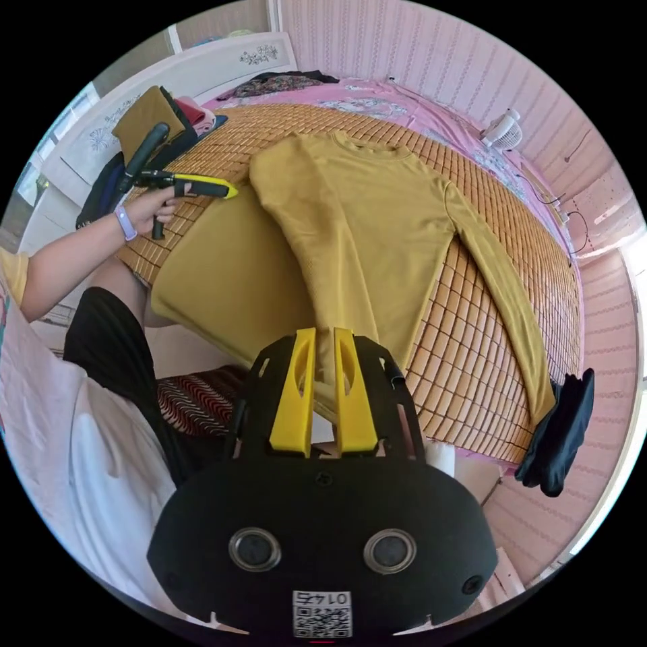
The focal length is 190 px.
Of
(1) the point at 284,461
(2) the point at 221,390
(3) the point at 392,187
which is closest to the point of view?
(1) the point at 284,461

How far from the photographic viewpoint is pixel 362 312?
237 millimetres

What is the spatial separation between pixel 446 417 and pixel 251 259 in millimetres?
388

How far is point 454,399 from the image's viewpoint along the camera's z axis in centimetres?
24.2

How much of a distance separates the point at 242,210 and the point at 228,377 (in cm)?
47.0

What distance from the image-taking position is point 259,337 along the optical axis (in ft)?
0.82

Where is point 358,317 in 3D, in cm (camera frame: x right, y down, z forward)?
(4.3, -1.7, 23.5)

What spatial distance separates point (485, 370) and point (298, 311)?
1.058 feet

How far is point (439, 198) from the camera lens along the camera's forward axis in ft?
0.98

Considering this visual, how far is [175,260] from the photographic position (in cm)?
26.6

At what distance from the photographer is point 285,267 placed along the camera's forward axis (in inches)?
10.44

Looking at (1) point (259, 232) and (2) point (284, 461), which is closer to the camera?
(2) point (284, 461)

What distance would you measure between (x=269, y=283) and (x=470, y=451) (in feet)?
1.44

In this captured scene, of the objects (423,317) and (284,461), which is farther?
(423,317)

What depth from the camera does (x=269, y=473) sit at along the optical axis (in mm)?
45

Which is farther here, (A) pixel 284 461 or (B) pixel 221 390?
(B) pixel 221 390

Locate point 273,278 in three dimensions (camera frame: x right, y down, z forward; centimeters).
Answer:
(-7.4, -7.6, 26.2)

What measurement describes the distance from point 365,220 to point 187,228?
339mm

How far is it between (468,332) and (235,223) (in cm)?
43.4

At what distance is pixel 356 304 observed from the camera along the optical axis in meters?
0.24

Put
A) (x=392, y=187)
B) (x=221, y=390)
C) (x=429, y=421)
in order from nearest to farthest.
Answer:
(x=429, y=421) → (x=392, y=187) → (x=221, y=390)

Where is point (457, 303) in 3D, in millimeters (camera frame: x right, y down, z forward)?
(219, -44, 264)

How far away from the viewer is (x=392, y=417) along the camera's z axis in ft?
0.21
